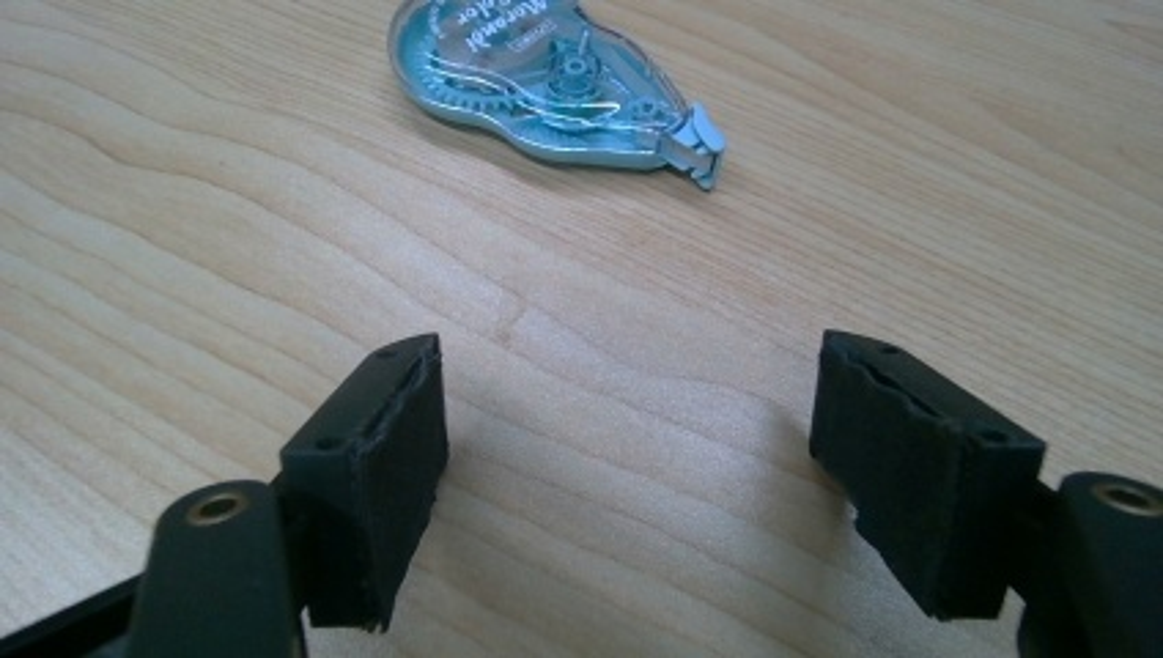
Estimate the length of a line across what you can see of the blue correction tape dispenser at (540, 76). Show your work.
True size ≈ 8.1 cm
Edge pixels: (389, 49), (700, 105)
Size in the image = √((700 - 389)² + (105 - 49)²) = 316 px
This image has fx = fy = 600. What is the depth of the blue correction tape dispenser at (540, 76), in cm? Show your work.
Distance = focal length · true size / size in the image = 600 · 8.1 / 316 = 15.4 cm
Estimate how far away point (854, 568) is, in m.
0.096
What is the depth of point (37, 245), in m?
0.129
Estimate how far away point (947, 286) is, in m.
0.126
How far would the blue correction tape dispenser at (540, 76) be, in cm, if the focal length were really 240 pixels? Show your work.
Distance = focal length · true size / size in the image = 240 · 8.1 / 316 = 6.2 cm
